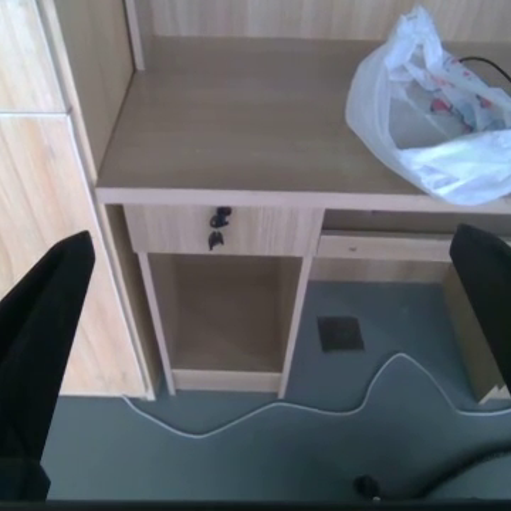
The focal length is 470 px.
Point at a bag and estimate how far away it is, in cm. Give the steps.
Location: (440, 125)
Opposite edges: (371, 53), (508, 192)
Span in the image = √((508 − 371)² + (192 − 53)²) = 195 px
True span ≈ 28.5 cm
Distance from the camera = focal length × true span / span in the image = 470 × 28.5 / 195 = 68.7 cm
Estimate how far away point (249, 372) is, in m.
1.06
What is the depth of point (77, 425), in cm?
108.3
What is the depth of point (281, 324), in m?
1.06
